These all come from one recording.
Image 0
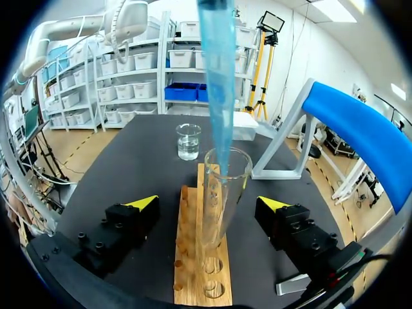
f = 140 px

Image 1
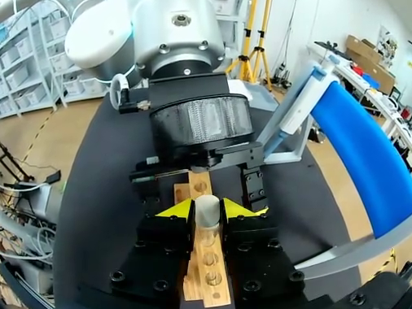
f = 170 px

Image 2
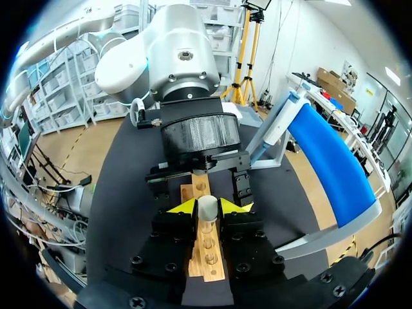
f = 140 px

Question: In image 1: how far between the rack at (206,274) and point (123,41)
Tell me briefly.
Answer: Best guess: 0.32m.

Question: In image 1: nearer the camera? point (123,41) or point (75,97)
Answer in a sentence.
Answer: Point (123,41) is closer.

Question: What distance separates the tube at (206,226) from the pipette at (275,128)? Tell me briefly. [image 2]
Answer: About 0.23m.

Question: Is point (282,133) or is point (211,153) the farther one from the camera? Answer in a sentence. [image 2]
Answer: My answer is point (282,133).

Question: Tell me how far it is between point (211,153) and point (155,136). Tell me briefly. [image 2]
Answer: approx 0.46m

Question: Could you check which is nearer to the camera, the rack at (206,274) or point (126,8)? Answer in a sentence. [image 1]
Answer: Point (126,8) is closer.

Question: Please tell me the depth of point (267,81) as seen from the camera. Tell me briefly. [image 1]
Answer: 2.05m from the camera.

